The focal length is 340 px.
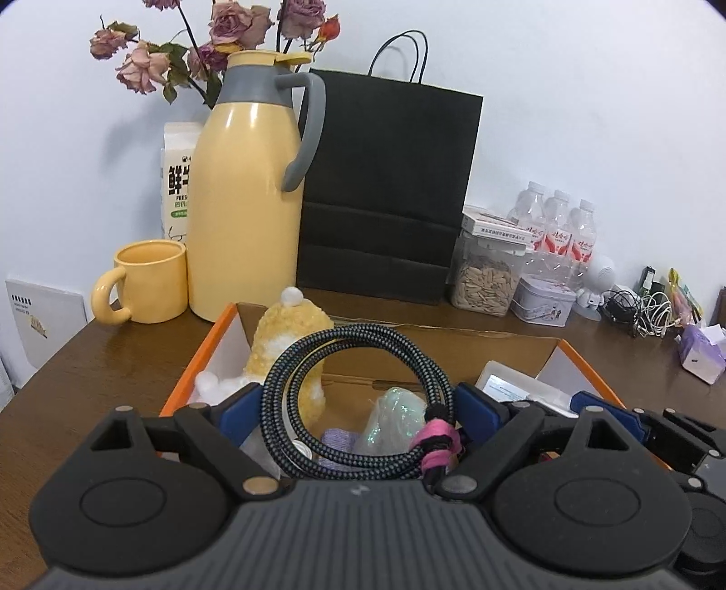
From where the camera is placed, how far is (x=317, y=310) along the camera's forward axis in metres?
0.237

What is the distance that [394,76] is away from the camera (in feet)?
1.562

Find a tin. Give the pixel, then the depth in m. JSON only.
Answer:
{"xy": [544, 299], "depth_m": 0.499}

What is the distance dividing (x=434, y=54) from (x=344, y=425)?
57.8 cm

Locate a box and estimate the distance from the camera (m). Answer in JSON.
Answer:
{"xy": [209, 349], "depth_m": 0.215}

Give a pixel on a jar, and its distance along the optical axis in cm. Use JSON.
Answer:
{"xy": [485, 282], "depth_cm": 49.4}

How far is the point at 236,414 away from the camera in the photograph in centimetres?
11.6

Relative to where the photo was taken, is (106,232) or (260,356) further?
(106,232)

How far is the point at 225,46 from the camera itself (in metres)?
0.286

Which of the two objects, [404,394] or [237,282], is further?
[237,282]

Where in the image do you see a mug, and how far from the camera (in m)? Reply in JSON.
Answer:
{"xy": [150, 282], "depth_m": 0.327}

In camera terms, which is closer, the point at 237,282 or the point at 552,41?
the point at 237,282

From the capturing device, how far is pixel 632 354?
46.7 cm

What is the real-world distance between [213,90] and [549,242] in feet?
2.005

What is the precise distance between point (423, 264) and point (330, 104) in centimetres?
27.1

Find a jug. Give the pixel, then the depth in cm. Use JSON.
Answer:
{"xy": [249, 194], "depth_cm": 32.0}

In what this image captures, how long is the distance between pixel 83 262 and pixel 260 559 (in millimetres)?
874

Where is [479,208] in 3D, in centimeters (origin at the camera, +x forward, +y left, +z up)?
(56.1, -21.1, 16.9)

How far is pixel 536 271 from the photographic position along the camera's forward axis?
56.2 cm

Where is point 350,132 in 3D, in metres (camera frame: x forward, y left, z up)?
(0.431, 0.015, 0.238)

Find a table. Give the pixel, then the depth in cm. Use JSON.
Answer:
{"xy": [113, 363], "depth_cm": 27.1}

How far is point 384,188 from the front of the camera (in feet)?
1.505

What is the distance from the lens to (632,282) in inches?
24.78
